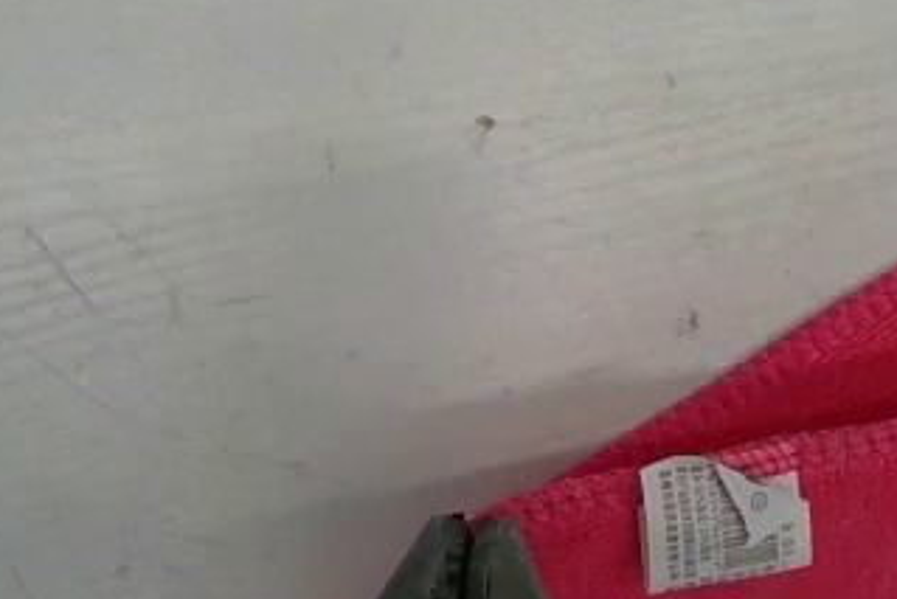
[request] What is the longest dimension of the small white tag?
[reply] It measures roughly 2.7 cm.
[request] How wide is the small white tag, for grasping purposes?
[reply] Maybe 1.8 cm.
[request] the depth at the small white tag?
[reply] Depth: 16.9 cm.
